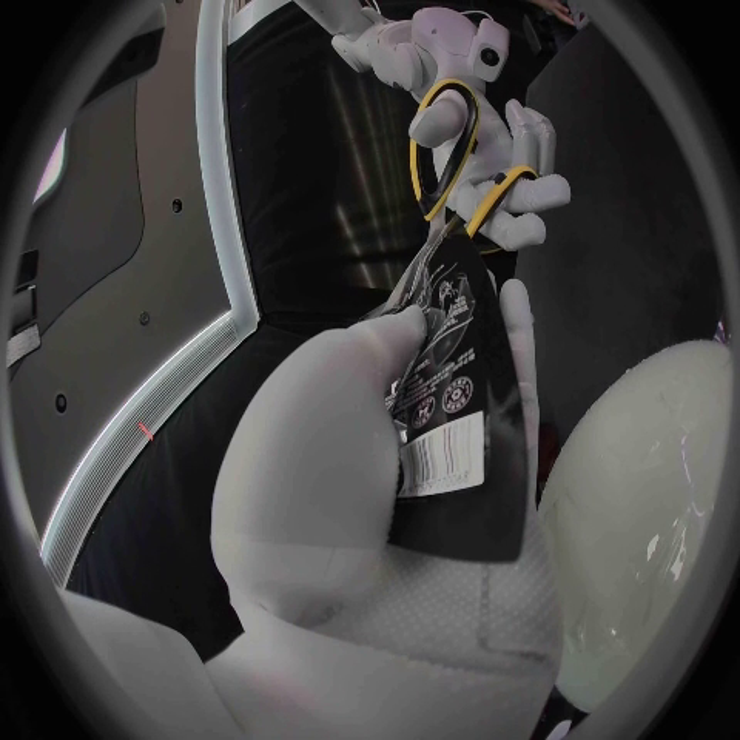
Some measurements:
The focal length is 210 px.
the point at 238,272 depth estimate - 120.4 cm
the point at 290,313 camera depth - 139.9 cm
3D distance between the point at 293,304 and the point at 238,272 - 43.9 cm
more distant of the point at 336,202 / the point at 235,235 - the point at 235,235
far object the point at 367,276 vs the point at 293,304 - the point at 293,304
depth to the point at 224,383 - 106.9 cm
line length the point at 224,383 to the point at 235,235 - 76.7 cm
